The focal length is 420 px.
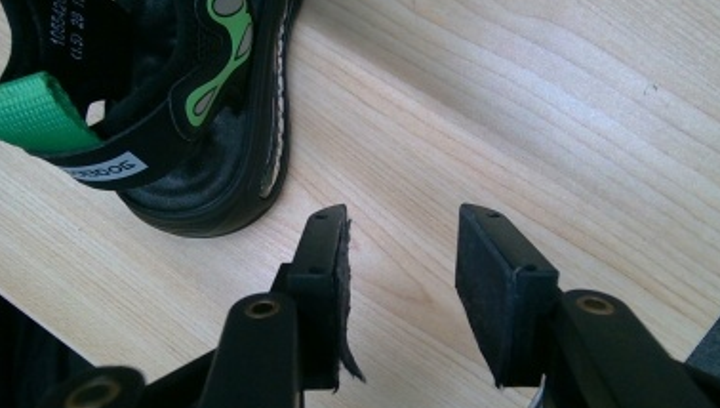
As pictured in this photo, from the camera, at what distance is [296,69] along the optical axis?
0.609ft

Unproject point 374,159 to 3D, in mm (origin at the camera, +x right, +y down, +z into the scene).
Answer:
(6, -20, 182)

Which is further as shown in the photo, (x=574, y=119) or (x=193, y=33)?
(x=574, y=119)

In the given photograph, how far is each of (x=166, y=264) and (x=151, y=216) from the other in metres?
0.040

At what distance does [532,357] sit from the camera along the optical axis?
0.074m

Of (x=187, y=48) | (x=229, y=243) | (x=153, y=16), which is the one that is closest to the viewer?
(x=187, y=48)

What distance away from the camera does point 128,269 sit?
19.4 cm

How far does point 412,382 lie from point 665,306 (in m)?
0.112

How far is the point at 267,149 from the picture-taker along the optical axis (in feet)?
0.542

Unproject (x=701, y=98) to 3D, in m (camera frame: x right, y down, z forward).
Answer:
(0.142, -0.044, 0.168)

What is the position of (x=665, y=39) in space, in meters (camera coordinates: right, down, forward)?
(0.128, -0.069, 0.169)

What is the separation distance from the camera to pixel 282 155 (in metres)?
0.177

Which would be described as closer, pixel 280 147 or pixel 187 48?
pixel 187 48

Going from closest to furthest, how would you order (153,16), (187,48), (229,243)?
(187,48) < (153,16) < (229,243)

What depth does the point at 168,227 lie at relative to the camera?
0.164 m

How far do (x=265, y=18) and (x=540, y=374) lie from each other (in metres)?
0.150

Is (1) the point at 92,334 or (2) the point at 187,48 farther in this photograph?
(1) the point at 92,334

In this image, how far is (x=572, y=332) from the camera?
6.3cm

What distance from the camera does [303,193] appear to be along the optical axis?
185 mm

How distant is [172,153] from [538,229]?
0.144 meters

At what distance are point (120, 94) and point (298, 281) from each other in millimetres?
131

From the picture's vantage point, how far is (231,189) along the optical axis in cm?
15.7

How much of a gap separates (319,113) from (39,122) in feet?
0.349
